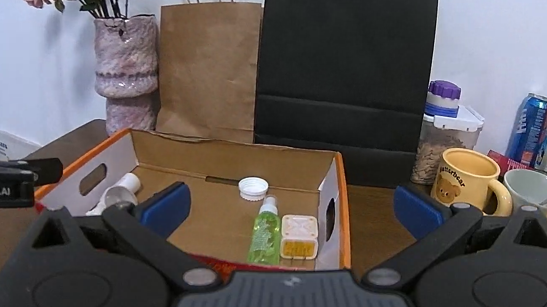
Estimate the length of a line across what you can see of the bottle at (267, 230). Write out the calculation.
True span ≈ 3.0 cm
Edges: (252, 229), (280, 231)
Span in pixels = √((280 - 252)² + (231 - 229)²) = 28 px
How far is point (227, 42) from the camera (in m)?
0.510
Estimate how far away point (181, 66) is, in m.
0.540
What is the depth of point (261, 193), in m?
0.418
